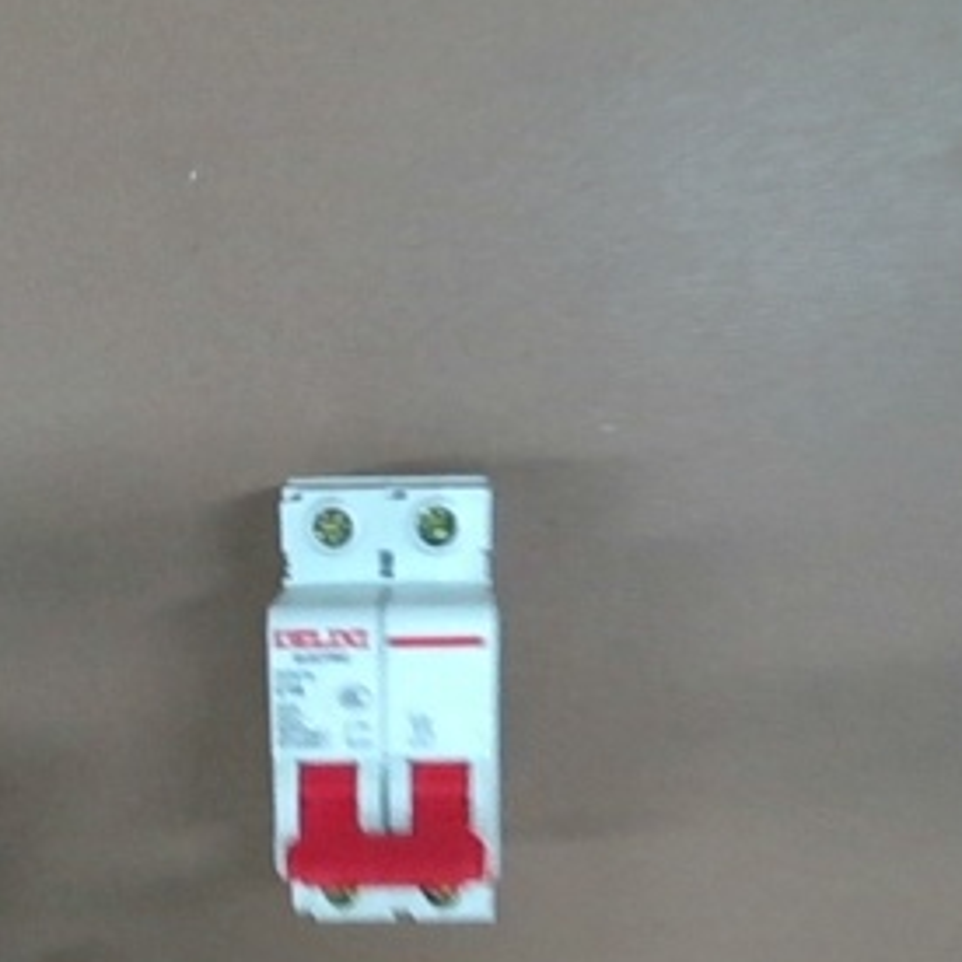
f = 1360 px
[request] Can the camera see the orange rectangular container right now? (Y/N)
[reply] N.
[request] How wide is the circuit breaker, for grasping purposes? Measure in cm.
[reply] 3.6
